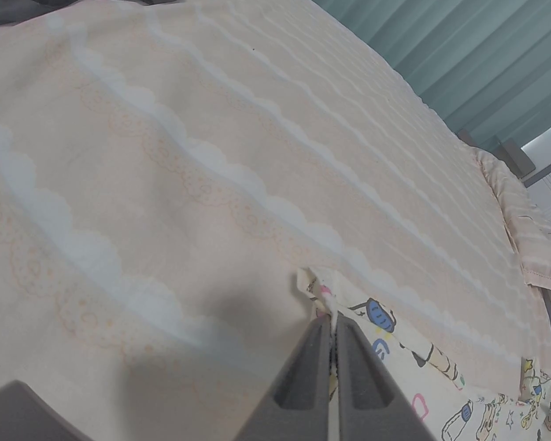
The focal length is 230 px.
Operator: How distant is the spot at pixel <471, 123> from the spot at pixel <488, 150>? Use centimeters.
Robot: 24.1 cm
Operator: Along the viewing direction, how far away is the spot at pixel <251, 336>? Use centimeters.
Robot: 9.4 cm
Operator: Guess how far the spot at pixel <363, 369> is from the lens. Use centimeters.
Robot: 6.0 cm
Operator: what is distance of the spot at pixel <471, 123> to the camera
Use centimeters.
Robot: 92.2 cm
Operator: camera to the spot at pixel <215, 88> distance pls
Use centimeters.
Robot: 15.7 cm
